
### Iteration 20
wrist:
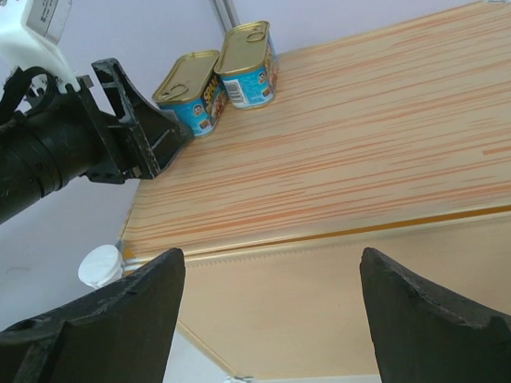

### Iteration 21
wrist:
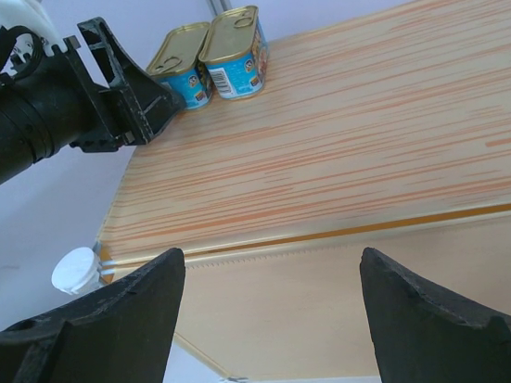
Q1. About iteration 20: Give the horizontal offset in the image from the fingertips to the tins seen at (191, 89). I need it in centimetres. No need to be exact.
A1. 8 centimeters to the left or so.

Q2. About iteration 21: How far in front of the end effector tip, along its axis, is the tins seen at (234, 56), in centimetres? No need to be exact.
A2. About 25 centimeters along the axis.

